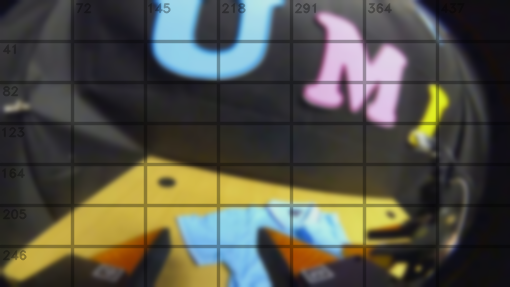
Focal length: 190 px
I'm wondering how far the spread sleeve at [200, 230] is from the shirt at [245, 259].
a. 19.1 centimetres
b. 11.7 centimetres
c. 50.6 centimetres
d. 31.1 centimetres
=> b
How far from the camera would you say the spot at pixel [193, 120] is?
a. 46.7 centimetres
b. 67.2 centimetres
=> a
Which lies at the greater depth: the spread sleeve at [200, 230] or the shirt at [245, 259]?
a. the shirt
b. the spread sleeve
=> b
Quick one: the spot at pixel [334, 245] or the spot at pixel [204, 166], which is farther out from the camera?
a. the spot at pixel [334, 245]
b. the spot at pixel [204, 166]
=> b
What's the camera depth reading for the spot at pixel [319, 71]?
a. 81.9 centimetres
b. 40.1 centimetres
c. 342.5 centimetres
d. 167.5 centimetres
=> b
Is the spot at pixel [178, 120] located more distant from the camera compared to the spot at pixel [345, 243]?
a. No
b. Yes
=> b
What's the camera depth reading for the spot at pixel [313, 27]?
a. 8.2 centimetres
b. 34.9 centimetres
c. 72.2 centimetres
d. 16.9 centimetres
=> b
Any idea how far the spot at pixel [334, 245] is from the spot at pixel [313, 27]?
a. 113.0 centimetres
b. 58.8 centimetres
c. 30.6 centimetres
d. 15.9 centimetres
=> b
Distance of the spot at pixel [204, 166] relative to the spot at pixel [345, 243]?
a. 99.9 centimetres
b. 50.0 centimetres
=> b
